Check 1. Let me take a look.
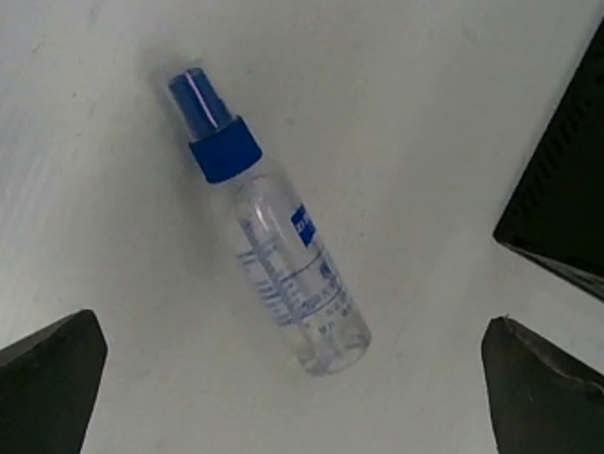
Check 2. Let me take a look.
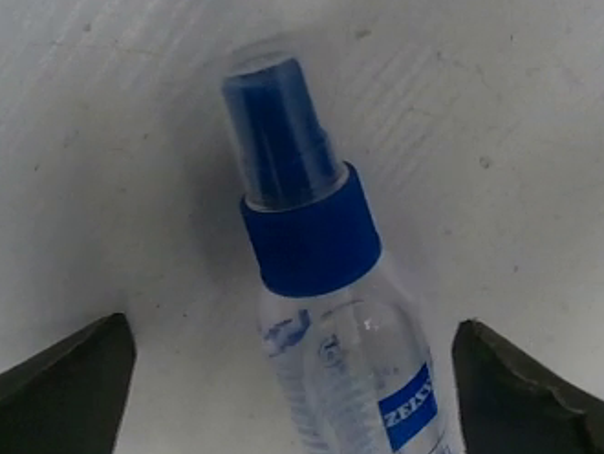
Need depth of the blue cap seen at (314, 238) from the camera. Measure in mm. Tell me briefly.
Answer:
Somewhere near 123 millimeters.
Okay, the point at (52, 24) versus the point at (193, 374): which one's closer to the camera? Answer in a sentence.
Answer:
The point at (52, 24) is closest.
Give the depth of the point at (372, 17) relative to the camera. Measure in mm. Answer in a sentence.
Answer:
The point at (372, 17) sits about 132 millimeters away.
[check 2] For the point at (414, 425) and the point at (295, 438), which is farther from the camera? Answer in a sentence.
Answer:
The more distant is the point at (295, 438).
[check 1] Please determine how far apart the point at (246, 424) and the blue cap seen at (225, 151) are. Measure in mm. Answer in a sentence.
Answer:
I get 122 millimeters.
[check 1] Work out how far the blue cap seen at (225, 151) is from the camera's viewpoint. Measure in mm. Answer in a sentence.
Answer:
The depth is 254 millimeters.
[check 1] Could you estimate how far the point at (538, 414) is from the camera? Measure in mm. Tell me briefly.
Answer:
About 113 millimeters.
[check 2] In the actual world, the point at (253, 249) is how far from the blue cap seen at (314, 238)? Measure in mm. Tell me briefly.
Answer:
15 millimeters or so.
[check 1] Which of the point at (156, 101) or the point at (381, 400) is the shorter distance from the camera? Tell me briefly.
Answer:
The point at (156, 101), it seems.
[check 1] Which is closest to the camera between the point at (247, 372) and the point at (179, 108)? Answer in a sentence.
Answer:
The point at (179, 108) is closer to the camera.
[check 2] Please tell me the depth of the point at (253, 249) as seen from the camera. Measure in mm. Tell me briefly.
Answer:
Somewhere near 133 millimeters.
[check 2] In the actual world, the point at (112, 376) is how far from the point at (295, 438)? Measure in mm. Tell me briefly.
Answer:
Best guess: 51 millimeters.
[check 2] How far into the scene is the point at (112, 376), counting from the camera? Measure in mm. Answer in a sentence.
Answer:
It's roughly 140 millimeters from the lens.
